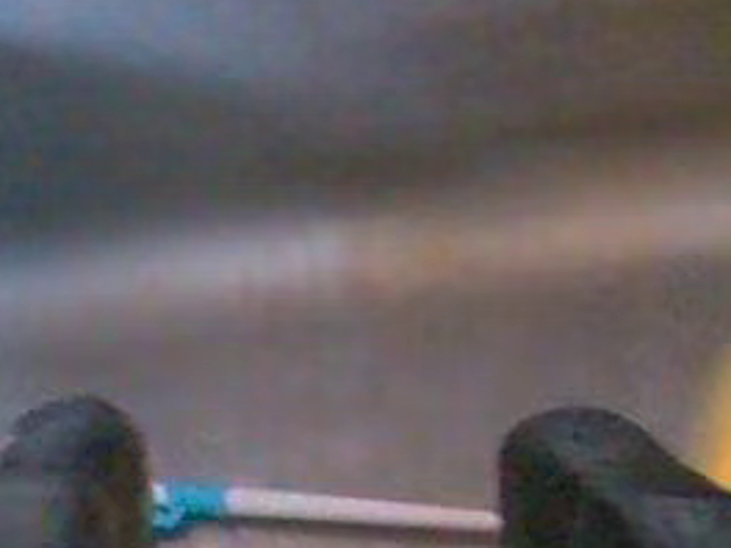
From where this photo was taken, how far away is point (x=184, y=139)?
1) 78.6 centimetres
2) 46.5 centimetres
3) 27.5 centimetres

3)

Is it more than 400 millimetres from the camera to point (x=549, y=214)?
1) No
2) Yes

1)

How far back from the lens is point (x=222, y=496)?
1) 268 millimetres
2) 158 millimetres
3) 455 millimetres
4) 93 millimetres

1)

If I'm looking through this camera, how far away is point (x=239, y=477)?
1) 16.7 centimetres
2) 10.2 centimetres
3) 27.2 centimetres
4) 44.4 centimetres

3)

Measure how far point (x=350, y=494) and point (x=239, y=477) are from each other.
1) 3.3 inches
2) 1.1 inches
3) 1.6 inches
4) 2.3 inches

2)

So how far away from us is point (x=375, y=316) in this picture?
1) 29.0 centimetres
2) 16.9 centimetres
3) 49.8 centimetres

1)

